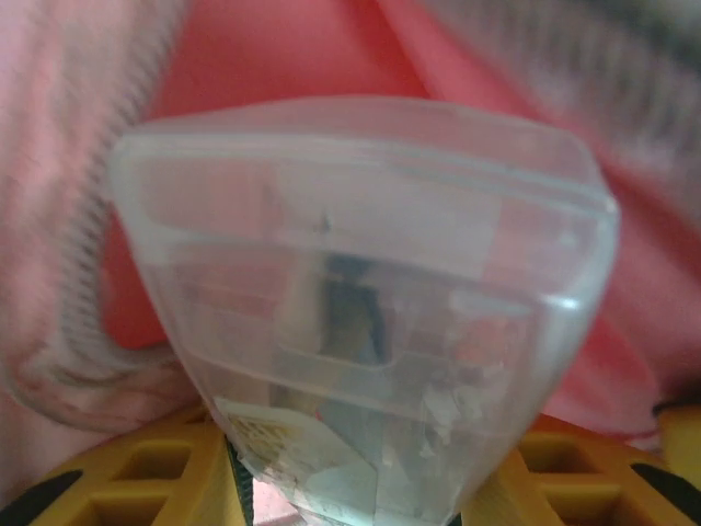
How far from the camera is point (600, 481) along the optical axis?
58 mm

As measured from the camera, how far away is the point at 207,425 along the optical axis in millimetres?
76

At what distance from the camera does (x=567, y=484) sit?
0.189ft

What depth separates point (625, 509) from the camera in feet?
0.175

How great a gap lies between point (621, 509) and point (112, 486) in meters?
0.068

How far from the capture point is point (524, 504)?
5.5 centimetres

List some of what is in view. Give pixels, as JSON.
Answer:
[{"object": "clear box", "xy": [362, 296]}]

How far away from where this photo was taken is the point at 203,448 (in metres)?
0.069

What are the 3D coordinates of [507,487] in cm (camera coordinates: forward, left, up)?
(5.7, -2.2, -3.1)

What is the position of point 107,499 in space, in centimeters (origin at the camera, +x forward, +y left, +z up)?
(5.7, 3.2, -3.2)

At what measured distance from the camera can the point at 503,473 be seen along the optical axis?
0.060m

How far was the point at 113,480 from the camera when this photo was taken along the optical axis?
61 millimetres
